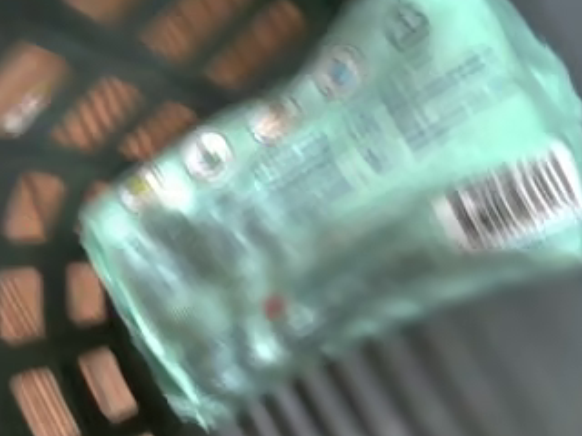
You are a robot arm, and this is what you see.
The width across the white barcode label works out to 0.6 inches.
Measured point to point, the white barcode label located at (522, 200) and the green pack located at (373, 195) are 1.2 inches apart.
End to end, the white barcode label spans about 1.1 inches.
